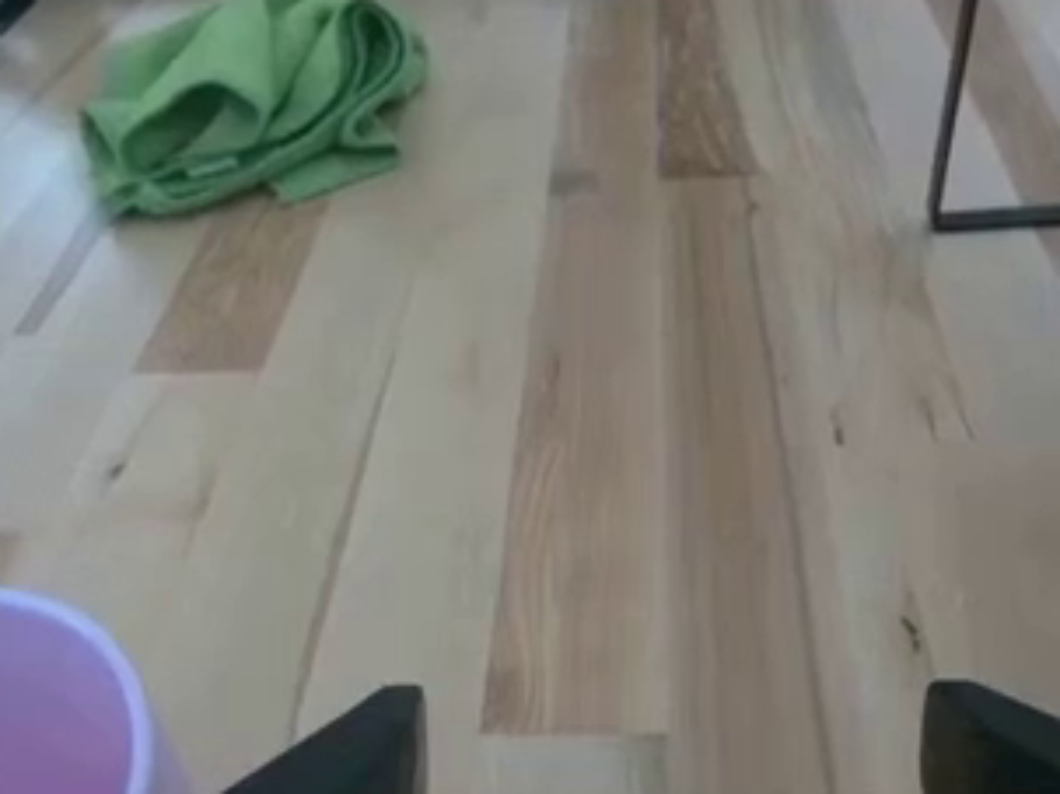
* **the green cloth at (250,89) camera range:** 44.4 cm.
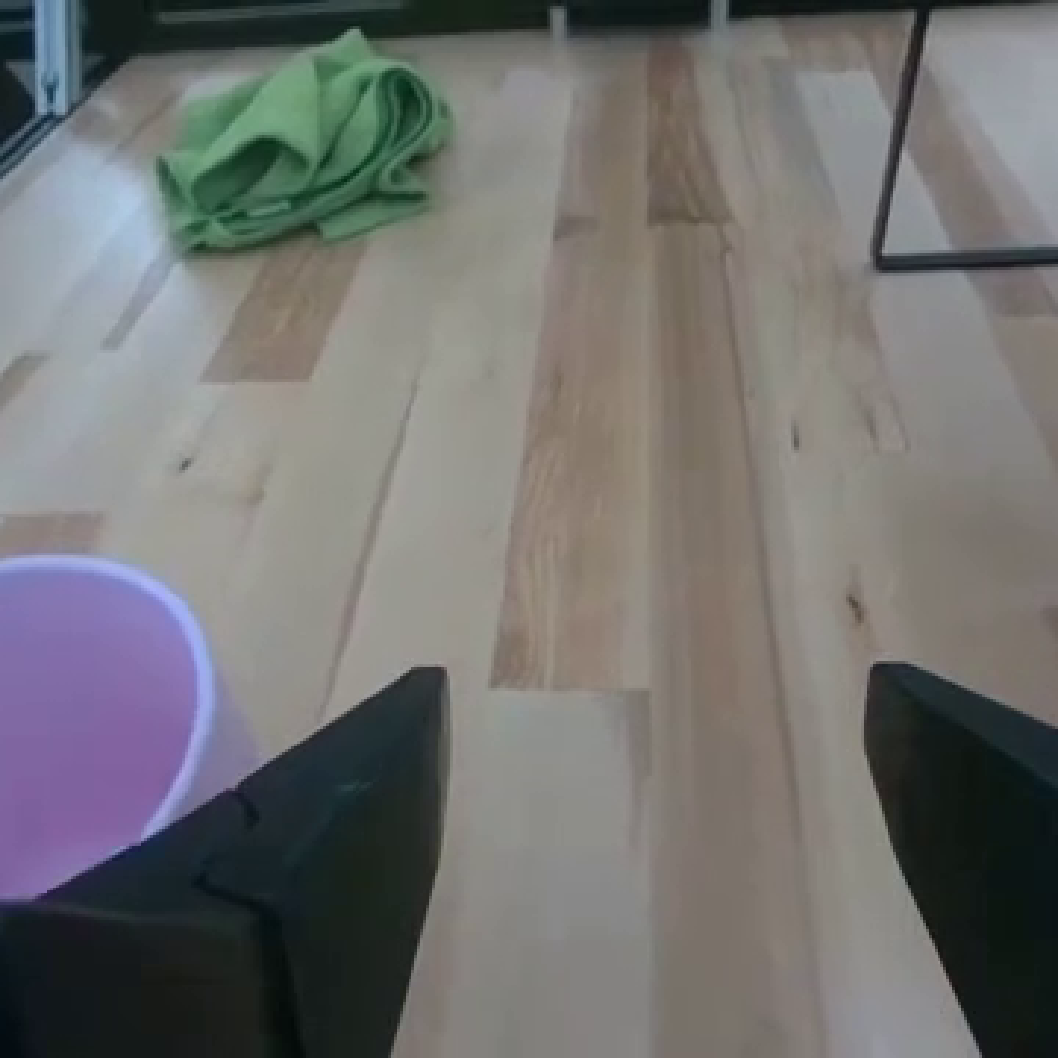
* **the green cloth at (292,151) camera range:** 44.0 cm.
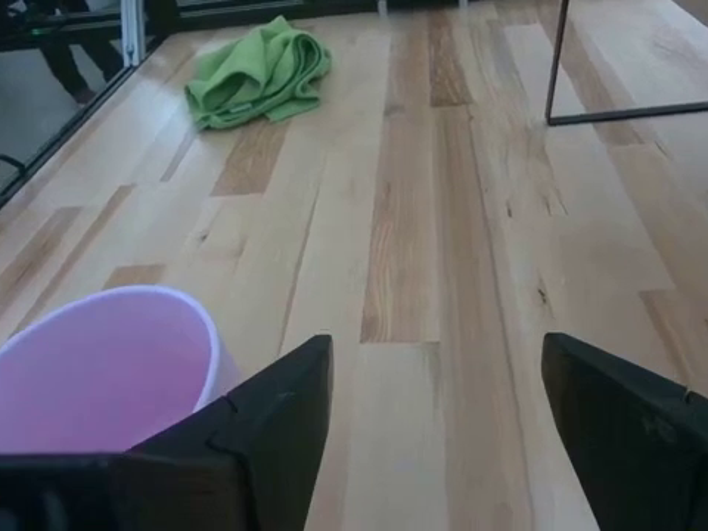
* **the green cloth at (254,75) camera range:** 43.8 cm.
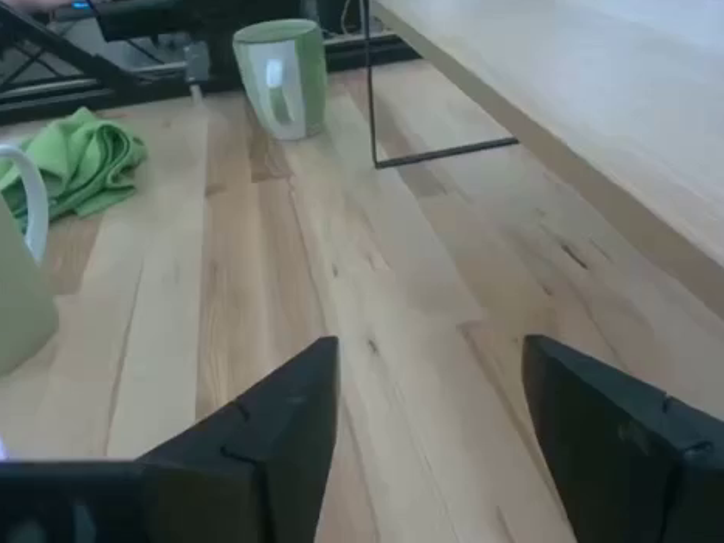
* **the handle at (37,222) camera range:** 34.8 cm.
